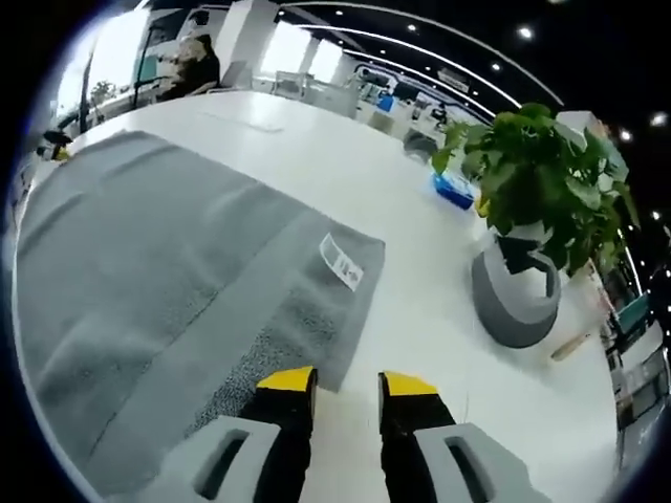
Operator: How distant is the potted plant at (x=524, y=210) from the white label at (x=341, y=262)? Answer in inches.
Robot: 10.1 in
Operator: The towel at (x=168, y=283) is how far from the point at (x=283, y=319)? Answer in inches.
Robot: 3.6 in
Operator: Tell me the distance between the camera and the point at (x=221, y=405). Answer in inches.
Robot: 3.6 in
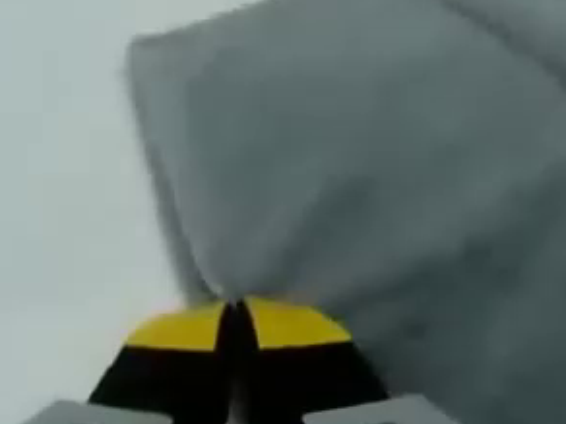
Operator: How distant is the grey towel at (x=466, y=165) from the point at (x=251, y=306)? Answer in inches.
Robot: 3.6 in
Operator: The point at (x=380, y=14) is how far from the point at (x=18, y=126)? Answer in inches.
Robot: 8.9 in
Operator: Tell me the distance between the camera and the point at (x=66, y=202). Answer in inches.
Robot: 6.9 in
